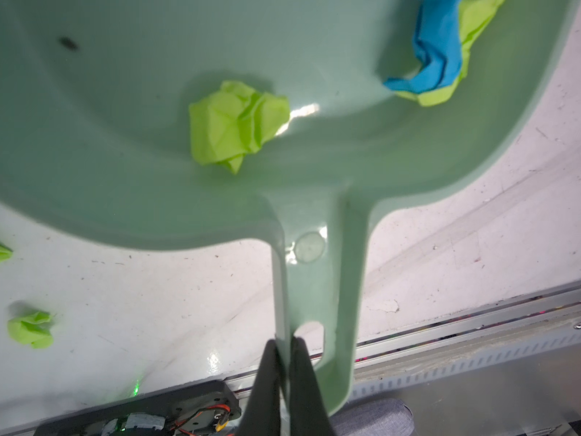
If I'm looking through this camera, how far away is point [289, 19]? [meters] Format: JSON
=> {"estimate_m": 0.079}
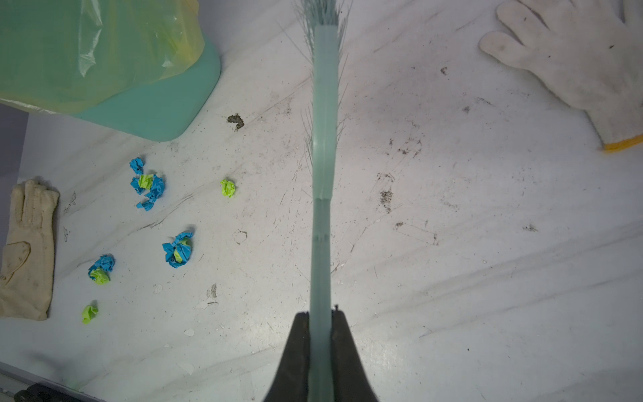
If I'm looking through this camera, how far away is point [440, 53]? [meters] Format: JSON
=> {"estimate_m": 0.294}
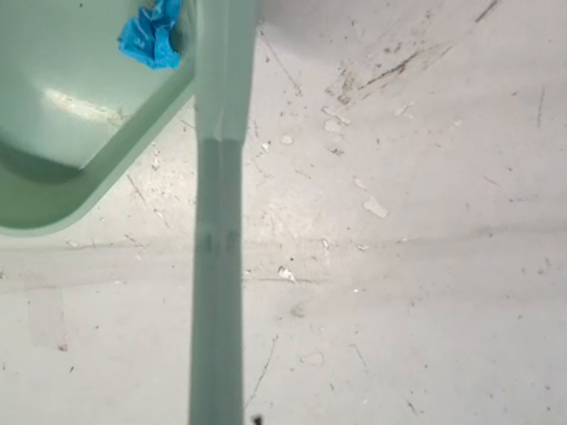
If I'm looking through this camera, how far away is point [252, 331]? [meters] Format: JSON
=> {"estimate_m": 0.272}
